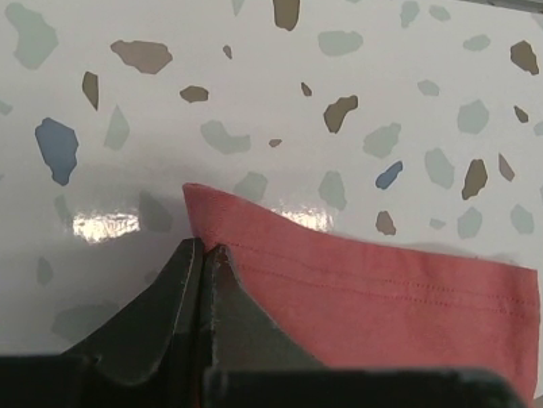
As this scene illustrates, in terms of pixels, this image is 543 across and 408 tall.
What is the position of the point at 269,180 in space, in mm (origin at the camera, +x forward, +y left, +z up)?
(197, 1, 9)

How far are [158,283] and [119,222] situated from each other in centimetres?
7.0

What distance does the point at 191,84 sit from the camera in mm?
184

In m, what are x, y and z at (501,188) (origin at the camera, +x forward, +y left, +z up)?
(0.246, -0.104, 0.007)

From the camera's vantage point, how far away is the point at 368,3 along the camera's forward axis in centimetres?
21.7

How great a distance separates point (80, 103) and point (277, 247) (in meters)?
0.08

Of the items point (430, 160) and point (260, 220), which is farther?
point (430, 160)

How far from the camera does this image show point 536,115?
0.26m

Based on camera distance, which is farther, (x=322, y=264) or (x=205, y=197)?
(x=322, y=264)

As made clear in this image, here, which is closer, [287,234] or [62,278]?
[62,278]

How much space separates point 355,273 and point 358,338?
24 millimetres

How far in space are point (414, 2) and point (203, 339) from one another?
0.640 feet

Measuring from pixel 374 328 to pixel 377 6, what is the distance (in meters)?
0.13

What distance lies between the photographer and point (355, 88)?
21.4 cm

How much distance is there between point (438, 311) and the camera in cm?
22.3

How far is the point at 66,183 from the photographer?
6.54 inches

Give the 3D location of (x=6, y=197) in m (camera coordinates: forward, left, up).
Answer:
(0.158, 0.083, 0.002)

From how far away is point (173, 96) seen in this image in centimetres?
18.1

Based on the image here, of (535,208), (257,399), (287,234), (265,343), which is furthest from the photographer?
(535,208)

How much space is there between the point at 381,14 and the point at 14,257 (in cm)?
17.1

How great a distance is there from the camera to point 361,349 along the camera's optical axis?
8.09 inches

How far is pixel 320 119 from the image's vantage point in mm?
207

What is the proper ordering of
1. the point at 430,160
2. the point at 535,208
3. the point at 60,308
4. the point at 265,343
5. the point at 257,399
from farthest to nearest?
1. the point at 535,208
2. the point at 430,160
3. the point at 60,308
4. the point at 265,343
5. the point at 257,399
